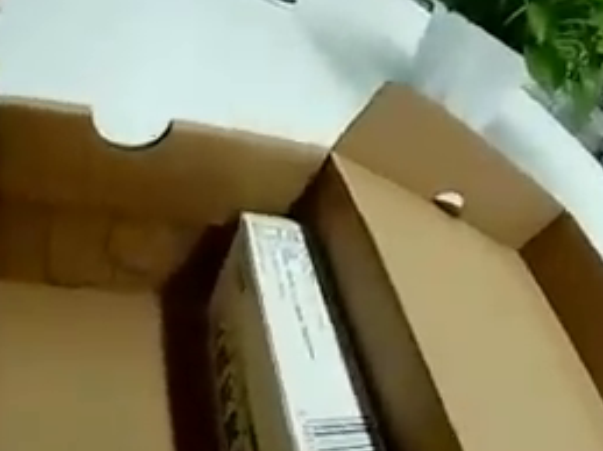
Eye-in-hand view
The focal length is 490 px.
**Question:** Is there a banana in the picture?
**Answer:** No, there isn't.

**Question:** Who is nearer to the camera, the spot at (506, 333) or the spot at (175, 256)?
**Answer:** spot at (506, 333)

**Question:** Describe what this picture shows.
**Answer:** An open brown cardboard box sits on a white surface with a smaller box with a white printed side standing inside it, and green leaves are visible in the top right corner.

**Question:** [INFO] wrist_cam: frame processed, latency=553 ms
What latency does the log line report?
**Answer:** 553 ms

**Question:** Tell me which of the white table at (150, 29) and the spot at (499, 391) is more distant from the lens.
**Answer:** white table at (150, 29)

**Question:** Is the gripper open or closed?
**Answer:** The gripper can't be seen in this photo, so there's no way to tell.

